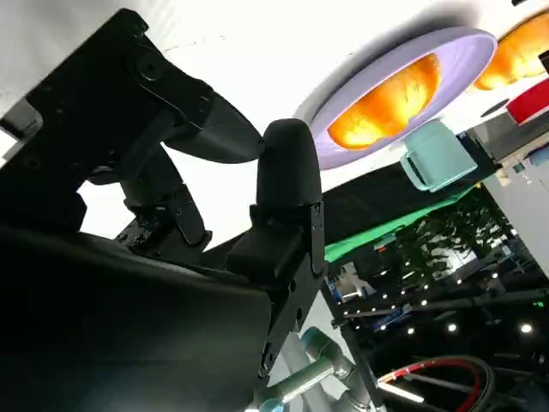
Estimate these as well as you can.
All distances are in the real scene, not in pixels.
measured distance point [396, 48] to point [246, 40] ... 118 mm
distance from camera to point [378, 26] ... 223 mm
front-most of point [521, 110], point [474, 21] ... point [474, 21]
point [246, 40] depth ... 181 mm
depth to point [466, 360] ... 4220 mm
